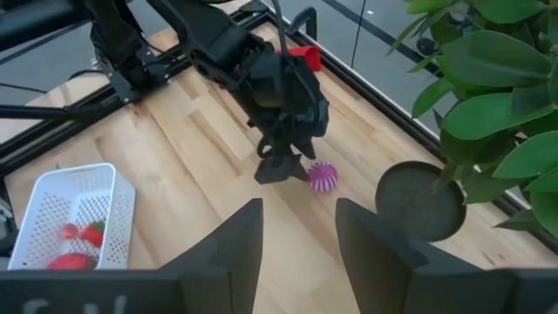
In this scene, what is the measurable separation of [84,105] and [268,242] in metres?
0.543

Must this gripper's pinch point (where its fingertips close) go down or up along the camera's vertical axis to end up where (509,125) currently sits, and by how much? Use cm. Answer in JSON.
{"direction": "up", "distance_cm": 3.5}

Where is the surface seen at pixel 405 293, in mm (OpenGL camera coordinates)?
(28, -29, -60)

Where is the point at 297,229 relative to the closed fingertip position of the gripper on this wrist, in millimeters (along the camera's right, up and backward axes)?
(27, -105, -386)

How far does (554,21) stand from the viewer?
159 millimetres

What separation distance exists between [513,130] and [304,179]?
0.342 meters

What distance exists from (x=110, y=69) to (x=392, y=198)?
70.8 cm

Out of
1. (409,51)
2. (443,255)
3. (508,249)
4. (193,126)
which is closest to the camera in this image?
(443,255)

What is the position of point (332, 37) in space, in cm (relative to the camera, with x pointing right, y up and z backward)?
(37.5, 81.2, -188.2)

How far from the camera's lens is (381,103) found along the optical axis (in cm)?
58.5

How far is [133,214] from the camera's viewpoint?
0.542 m

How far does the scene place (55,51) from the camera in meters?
2.217

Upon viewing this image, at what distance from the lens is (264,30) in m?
0.743

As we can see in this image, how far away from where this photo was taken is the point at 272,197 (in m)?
0.528

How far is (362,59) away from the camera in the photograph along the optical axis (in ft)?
5.800

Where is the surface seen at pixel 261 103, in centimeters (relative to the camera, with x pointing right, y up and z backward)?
(-1.9, 7.2, -36.8)

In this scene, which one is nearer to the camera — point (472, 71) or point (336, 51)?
point (472, 71)

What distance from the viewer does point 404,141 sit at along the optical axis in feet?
1.815

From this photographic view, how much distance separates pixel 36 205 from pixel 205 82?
408 millimetres

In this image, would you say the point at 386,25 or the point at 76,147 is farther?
the point at 386,25

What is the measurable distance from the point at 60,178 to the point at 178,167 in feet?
0.672

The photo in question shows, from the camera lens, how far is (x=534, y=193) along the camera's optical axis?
0.502 ft

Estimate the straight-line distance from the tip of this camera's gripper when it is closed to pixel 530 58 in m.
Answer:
0.128

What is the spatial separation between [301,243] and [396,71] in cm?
154.9

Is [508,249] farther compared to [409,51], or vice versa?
[409,51]

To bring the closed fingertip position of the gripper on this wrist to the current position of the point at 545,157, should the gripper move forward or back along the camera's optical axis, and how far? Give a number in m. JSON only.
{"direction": "forward", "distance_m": 0.020}

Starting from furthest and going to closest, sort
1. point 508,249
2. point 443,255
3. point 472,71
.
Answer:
point 508,249 → point 472,71 → point 443,255
